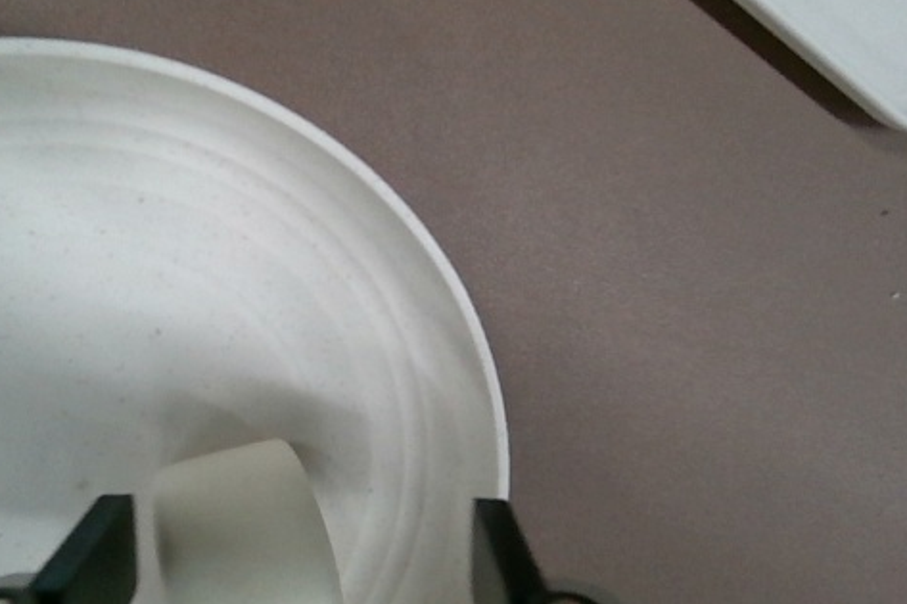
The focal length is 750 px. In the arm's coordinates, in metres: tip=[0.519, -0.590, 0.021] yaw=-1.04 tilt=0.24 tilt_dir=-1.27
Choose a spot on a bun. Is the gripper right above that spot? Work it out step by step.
Bun: pixel (250, 583)
Spot straight below the gripper: (302, 555)
Offset right in the image ≈ -0.013 m
Offset up in the image ≈ 0.004 m
Image right, in the arm's axes = (cos(yaw), sin(yaw)) = (cos(-1.04), sin(-1.04)) = (0.506, -0.862)
Image up, in the arm's axes = (-sin(yaw), cos(yaw)) = (0.862, 0.506)
Move = offset right × image right + offset up × image up = -0.013 × (0.506, -0.862) + 0.004 × (0.862, 0.506) = (-0.003, 0.013) m
Goal = tip + move = (0.519, -0.590) + (-0.003, 0.013) = (0.516, -0.577) m
Length of the move = √((-0.003)² + 0.013²) = 0.013 m
Lined up (within 0.02 m)? 0.013 < 0.02, so yes
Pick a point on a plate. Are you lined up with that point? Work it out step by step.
Plate: pixel (20, 288)
Spot straight below the gripper: (302, 555)
Offset right in the image ≈ -0.057 m
Offset up in the image ≈ 0.060 m
Image right, in the arm's axes = (cos(yaw), sin(yaw)) = (cos(-1.04), sin(-1.04)) = (0.506, -0.862)
Image up, in the arm's axes = (-sin(yaw), cos(yaw)) = (0.862, 0.506)
Move = offset right × image right + offset up × image up = -0.057 × (0.506, -0.862) + 0.060 × (0.862, 0.506) = (0.023, 0.079) m
Goal = tip + move = (0.519, -0.590) + (0.023, 0.079) = (0.542, -0.511) m
Length of the move = √(0.023² + 0.079²) = 0.082 m
Lined up (within 0.02 m)? 0.082 ≥ 0.02, so no
